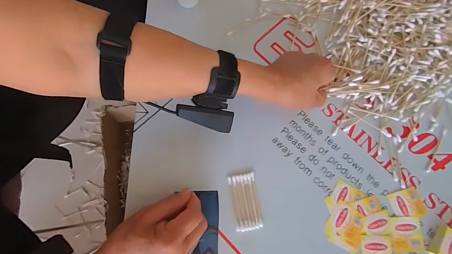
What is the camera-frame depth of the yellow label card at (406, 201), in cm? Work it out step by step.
Opposite edges: (392, 209), (421, 198)
True size across the line of sight ≈ 4.2 cm
Size in pixels = √((421 - 392)² + (209 - 198)²) = 31 px
Focal length ≈ 250 px
Depth = focal length × true size / size in pixels = 250 × 4.2 / 31 = 33.9 cm
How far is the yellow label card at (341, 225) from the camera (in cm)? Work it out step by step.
Opposite edges: (343, 202), (343, 249)
True size across the line of sight ≈ 6.3 cm
Size in pixels = 249 - 202 = 47 px
Depth = focal length × true size / size in pixels = 250 × 6.3 / 47 = 33.5 cm
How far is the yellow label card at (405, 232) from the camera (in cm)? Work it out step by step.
Opposite edges: (407, 216), (407, 251)
True size across the line of sight ≈ 4.7 cm
Size in pixels = 251 - 216 = 35 px
Depth = focal length × true size / size in pixels = 250 × 4.7 / 35 = 33.6 cm
